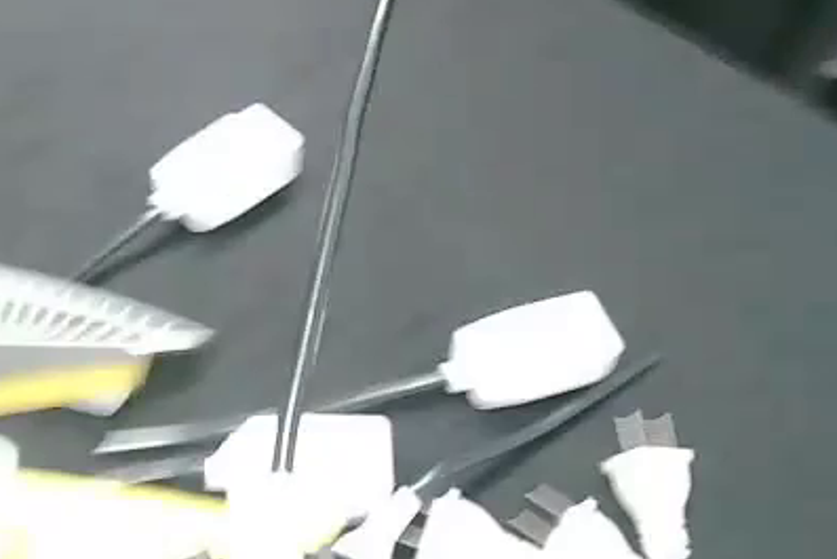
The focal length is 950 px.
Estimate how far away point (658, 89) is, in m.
0.414
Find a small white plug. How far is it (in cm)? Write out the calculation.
Position in the image: (464, 538)
Endpoints: (424, 526), (536, 546)
Apparent size = sqrt((536 - 424)^2 + (546 - 526)^2) = 114 px
True size ≈ 3.8 cm
Depth = focal length * true size / apparent size = 950 * 3.8 / 114 = 31.7 cm
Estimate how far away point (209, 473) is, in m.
0.317
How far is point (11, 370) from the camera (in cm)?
29.6
